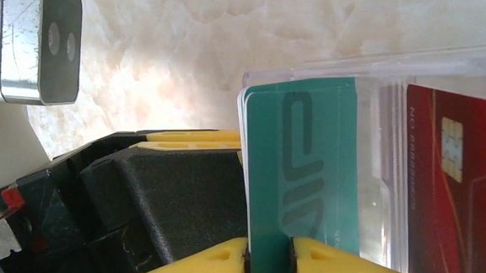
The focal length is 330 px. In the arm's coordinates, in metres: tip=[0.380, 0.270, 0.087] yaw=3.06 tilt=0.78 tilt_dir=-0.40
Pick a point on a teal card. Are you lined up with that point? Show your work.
Teal card: at (308, 160)
Spot straight below the gripper: (272, 254)
Offset right in the picture ~ 0.002 m
Offset up in the picture ~ 0.025 m
Picture right, in the arm's axes = (cos(yaw), sin(yaw)) = (cos(3.06), sin(3.06)) = (-0.997, 0.082)
Picture up, in the arm's axes = (-sin(yaw), cos(yaw)) = (-0.082, -0.997)
Move = offset right * picture right + offset up * picture up = 0.002 * (-0.997, 0.082) + 0.025 * (-0.082, -0.997) = (-0.004, -0.025) m
Goal = tip + move = (0.380, 0.270) + (-0.004, -0.025) = (0.376, 0.245) m
Distance to move = sqrt((-0.004)**2 + (-0.025)**2) = 0.025 m
Lined up (within 0.02 m)? 0.025 >= 0.02, so no
